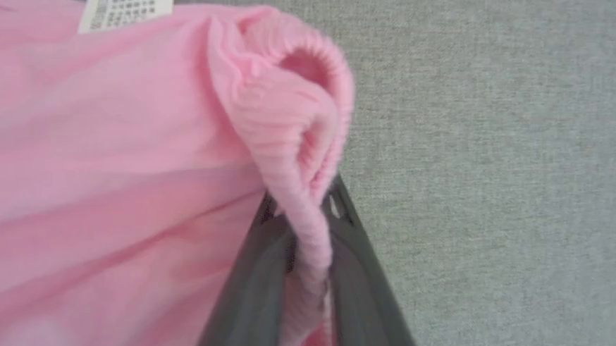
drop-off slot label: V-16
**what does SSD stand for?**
Solid-state drive

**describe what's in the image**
A dark gripper is holding the ribbed edge of a pink piece of fabric over a plain grey textured surface.

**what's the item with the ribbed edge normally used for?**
Probably wearing, as clothing

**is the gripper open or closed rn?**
Closed, pinching the fabric

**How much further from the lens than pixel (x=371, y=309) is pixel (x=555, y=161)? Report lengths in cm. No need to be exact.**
9 cm

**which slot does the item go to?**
It goes to slot V-16.

